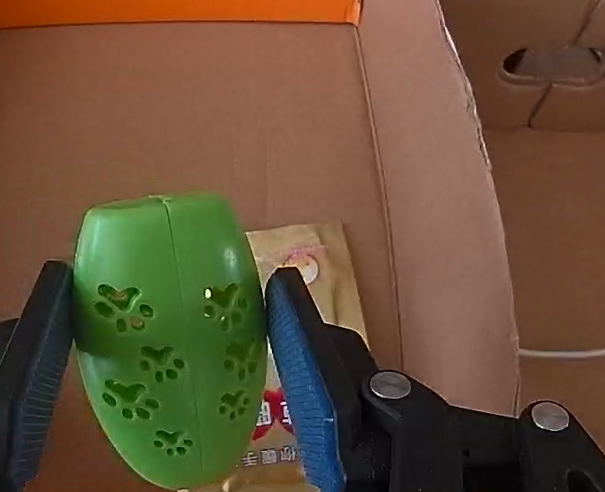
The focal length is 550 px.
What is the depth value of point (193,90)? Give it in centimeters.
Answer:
29.5 cm
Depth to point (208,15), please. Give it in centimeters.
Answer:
31.0 cm
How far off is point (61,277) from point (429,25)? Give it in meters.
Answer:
0.186 m
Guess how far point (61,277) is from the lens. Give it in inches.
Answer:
4.2 in
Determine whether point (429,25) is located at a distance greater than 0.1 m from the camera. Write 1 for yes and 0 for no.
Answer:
1
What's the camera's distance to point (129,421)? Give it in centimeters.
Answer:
11.4 cm
